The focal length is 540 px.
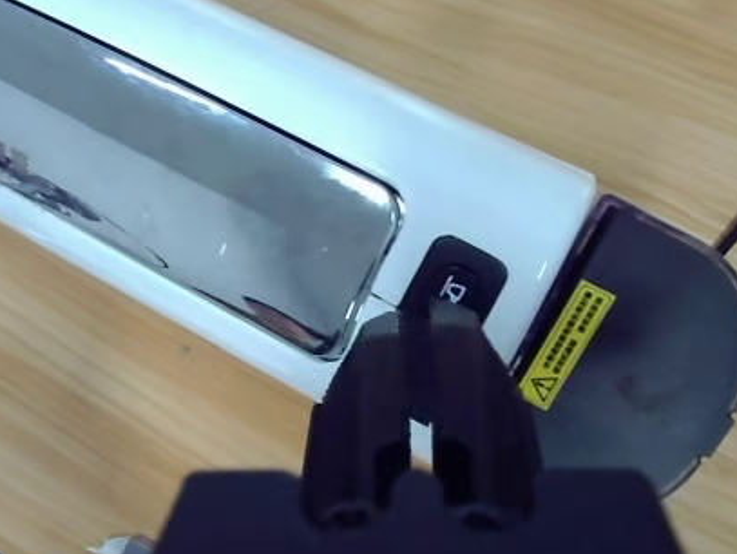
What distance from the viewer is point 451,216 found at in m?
0.13

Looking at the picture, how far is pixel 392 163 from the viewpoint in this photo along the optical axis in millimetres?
142

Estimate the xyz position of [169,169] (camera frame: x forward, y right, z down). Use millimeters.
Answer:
(151, -52, -28)

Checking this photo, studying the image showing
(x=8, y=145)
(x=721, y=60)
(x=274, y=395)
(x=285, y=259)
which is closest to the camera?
(x=285, y=259)

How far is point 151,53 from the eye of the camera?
0.525ft

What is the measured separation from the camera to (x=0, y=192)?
179 mm

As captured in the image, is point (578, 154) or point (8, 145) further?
point (578, 154)

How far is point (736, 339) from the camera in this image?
0.16 metres

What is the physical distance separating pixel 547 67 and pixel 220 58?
233mm

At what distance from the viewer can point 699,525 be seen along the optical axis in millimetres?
311

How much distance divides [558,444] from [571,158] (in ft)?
0.67

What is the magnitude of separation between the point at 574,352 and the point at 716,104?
0.714 feet

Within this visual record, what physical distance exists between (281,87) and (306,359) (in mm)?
74

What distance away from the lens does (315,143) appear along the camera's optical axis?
0.479ft

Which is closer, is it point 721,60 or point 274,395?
point 721,60

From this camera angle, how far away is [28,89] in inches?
6.38

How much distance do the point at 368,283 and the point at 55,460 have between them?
0.45 metres

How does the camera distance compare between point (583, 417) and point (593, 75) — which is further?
point (593, 75)

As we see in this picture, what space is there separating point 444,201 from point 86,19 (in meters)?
0.12

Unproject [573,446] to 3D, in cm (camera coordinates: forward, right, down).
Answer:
(17.5, 7.0, 5.8)

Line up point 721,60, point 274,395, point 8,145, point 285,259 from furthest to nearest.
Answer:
point 274,395 > point 721,60 > point 8,145 > point 285,259

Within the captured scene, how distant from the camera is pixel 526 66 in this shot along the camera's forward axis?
33.2cm

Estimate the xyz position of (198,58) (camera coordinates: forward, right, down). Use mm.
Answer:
(159, -46, -59)
